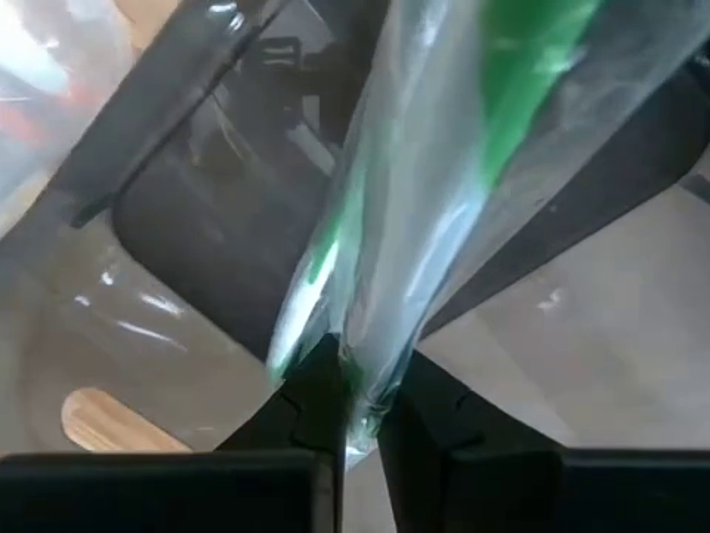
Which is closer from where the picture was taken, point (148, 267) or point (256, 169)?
point (256, 169)

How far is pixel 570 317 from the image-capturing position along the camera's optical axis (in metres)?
0.18

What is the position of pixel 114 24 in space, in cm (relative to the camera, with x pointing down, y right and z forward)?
(-7.1, -7.0, 13.3)

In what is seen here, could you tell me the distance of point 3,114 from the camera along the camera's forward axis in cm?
15.0

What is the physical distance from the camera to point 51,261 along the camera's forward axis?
0.18m

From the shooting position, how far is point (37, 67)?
0.462 feet

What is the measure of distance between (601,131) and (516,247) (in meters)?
0.04

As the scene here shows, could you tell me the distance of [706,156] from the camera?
14.8 cm

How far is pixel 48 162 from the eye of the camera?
0.521 feet

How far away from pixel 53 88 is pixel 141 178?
0.125 feet

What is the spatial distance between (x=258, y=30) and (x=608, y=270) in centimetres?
14.0

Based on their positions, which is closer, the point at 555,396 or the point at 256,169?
the point at 256,169

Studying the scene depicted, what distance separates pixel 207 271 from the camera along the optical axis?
0.18m

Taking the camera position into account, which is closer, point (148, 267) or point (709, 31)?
point (709, 31)

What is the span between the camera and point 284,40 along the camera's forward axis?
0.445ft

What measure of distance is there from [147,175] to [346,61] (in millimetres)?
78

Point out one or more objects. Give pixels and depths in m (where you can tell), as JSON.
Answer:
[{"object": "clear wrapper", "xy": [502, 102]}, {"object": "dark bin", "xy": [204, 253], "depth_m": 0.177}]

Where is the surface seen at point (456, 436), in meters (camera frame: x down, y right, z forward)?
(0.022, 0.013, 0.062)
